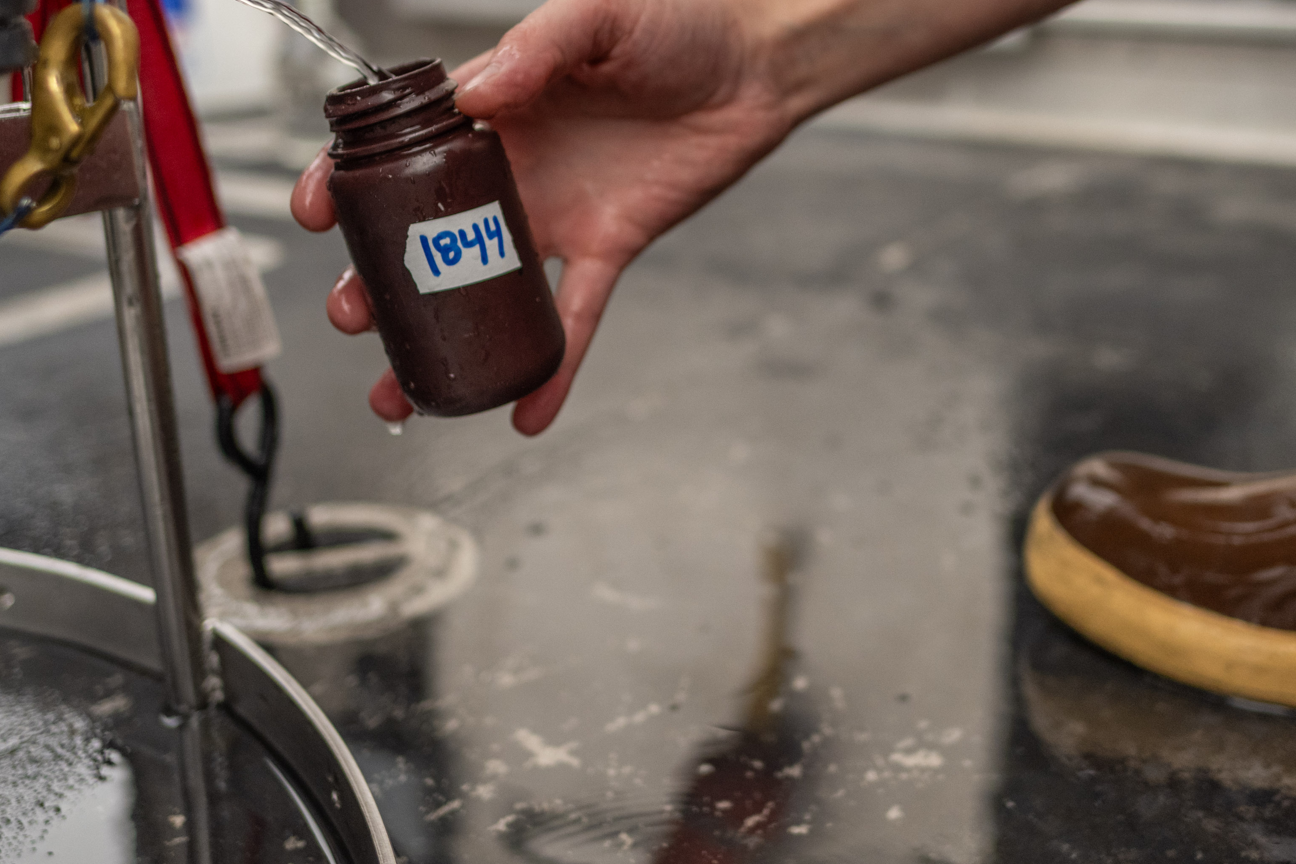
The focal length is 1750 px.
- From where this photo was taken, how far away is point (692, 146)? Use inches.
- Approx. 25.0 in.
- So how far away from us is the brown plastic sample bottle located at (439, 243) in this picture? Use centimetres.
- Approx. 48.9 cm.
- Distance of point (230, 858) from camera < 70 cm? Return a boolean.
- True
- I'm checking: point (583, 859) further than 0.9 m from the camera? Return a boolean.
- False
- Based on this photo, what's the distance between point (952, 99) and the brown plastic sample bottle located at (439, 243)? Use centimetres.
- Approx. 159.3 cm.
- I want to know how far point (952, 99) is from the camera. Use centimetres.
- Approx. 203.4 cm.
